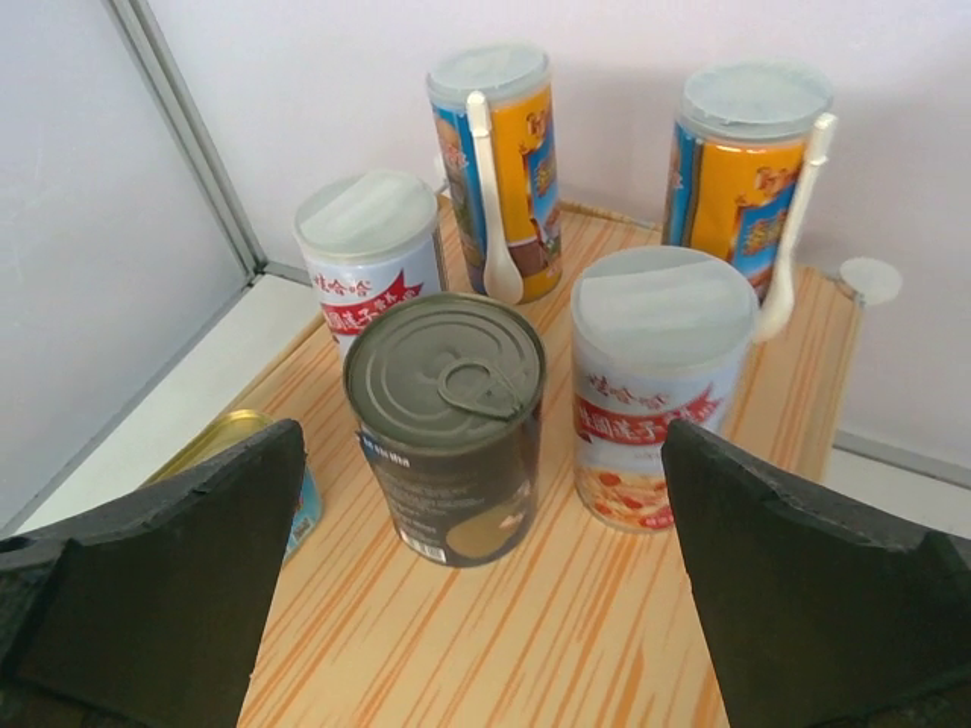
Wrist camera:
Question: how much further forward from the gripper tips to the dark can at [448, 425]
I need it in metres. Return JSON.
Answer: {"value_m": 0.030}

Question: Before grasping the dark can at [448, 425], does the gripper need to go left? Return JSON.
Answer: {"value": true}

